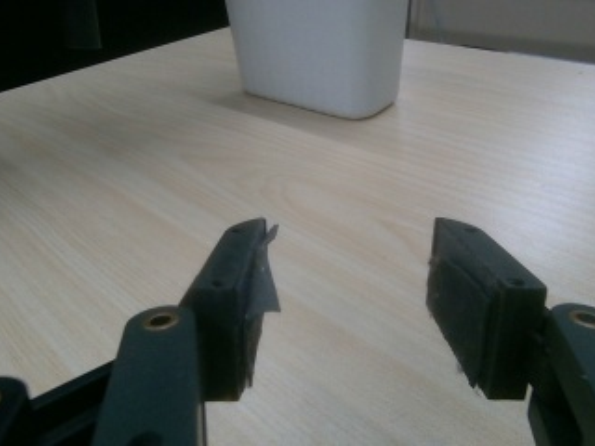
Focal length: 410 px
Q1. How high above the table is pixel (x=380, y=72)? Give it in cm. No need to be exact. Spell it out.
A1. Three centimetres

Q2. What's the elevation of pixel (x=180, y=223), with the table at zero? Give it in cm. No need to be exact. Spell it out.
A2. Zero centimetres

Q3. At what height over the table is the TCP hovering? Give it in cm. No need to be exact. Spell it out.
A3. Six centimetres

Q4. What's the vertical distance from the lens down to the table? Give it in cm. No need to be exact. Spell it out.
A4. Fourteen centimetres

